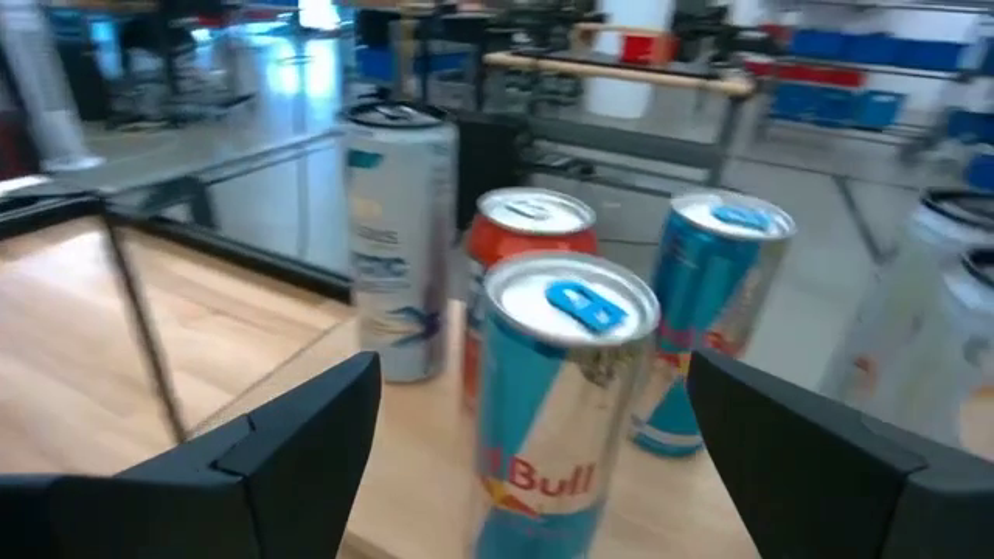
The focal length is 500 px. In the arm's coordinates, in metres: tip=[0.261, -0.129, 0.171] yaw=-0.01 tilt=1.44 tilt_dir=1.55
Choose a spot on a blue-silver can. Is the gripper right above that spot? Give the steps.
Blue-silver can: pixel (561, 387)
Going straight down, the gripper lands: below the picture
Error right in the picture ~ 0.010 m
Error up in the picture ~ 0.027 m
Picture right, in the arm's axes = (cos(yaw), sin(yaw)) = (cos(-0.01), sin(-0.01)) = (1.000, -0.010)
Picture up, in the arm's axes = (-sin(yaw), cos(yaw)) = (0.010, 1.000)
Move = error right * picture right + error up * picture up = 0.010 * (1.000, -0.010) + 0.027 * (0.010, 1.000) = (0.010, 0.027) m
Target = tip + move = (0.261, -0.129) + (0.010, 0.027) = (0.271, -0.102) m
Length of the move = sqrt(0.010**2 + 0.027**2) = 0.029 m
Lined up (within 0.02 m)? 0.029 >= 0.02, so no
